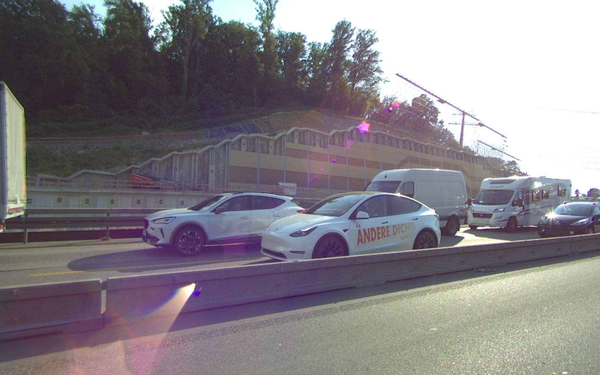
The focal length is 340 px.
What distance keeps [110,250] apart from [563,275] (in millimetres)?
10144

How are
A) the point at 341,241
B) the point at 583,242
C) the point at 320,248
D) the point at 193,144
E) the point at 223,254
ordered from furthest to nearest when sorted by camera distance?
the point at 193,144 > the point at 583,242 > the point at 223,254 > the point at 341,241 > the point at 320,248

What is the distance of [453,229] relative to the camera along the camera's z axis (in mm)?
14940

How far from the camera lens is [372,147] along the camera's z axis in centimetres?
7183

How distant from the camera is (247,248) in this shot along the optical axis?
9.21 m

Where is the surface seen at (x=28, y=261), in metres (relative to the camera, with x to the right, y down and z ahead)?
(-5.58, 1.46, 6.88)

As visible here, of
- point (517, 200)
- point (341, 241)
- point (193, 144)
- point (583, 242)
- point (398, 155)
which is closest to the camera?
point (341, 241)

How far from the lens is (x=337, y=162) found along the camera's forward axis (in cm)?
6474

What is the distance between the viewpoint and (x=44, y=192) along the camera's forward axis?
1380 inches

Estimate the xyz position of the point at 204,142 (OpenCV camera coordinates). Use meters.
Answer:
(-14.14, -6.39, 50.67)

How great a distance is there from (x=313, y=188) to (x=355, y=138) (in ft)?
68.7

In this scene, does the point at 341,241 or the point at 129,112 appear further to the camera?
the point at 129,112

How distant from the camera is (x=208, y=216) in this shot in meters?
8.31

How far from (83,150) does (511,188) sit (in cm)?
5103

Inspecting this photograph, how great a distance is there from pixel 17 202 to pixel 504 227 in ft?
61.8

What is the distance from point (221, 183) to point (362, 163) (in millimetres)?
33184

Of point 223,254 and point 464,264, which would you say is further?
point 223,254

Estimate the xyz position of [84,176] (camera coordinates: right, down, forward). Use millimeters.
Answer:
(-26183, -1266, 41125)

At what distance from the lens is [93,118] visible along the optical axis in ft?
208

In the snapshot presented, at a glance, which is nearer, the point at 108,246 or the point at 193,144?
the point at 108,246

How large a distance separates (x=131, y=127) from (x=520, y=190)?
6384cm

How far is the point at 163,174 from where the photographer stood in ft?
153

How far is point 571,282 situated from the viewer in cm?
650
